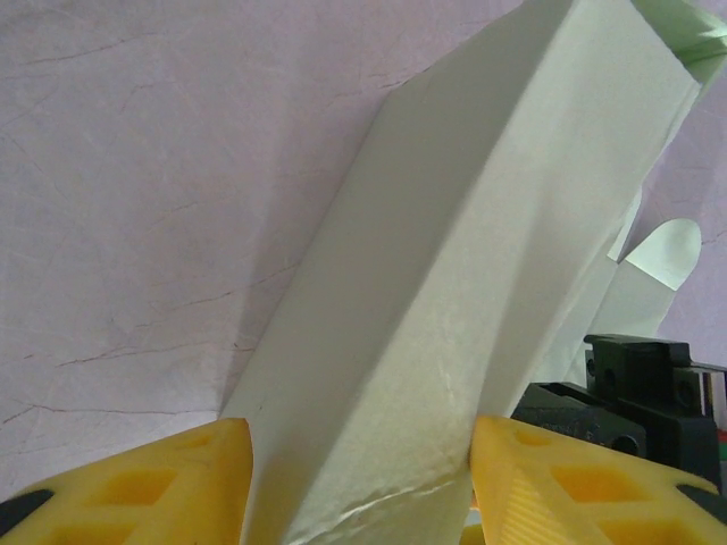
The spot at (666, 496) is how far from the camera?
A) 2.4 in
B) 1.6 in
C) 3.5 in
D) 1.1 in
A)
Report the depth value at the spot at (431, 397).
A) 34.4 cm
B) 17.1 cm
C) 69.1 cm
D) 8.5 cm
D)
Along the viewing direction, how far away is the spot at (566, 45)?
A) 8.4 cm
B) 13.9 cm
A)
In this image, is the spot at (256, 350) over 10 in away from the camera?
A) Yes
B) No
B)
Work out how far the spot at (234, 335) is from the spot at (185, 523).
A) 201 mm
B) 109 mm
B)
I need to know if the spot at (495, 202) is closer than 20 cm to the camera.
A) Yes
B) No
A)
